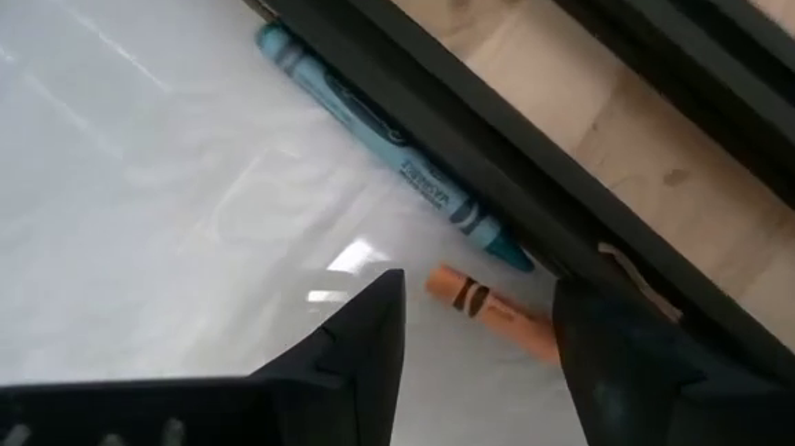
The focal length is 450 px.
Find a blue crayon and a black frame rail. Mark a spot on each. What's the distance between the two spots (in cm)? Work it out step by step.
Blue crayon: pixel (280, 46), depth: about 11.7 cm
Black frame rail: pixel (678, 24), depth: about 10.6 cm
Difference across the image: about 9.9 cm
Depth difference = 11.7 - 10.6 = 1.1 cm
Distance = sqrt(difference across the image^2 + depth difference^2) = sqrt(9.9^2 + 1.1^2) = 10.0 cm
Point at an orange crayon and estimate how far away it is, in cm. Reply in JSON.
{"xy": [473, 299], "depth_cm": 11.7}
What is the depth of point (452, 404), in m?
0.119
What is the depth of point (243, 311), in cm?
12.2
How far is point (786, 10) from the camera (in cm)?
11.9
